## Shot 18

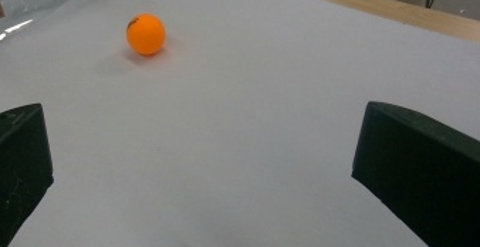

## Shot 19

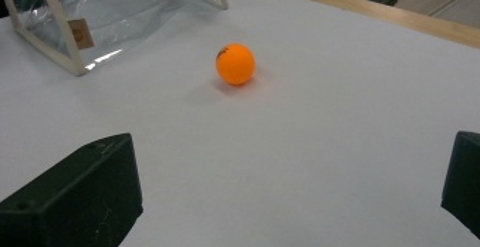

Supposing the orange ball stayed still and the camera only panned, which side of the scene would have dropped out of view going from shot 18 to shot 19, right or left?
right
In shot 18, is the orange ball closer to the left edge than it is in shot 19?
yes
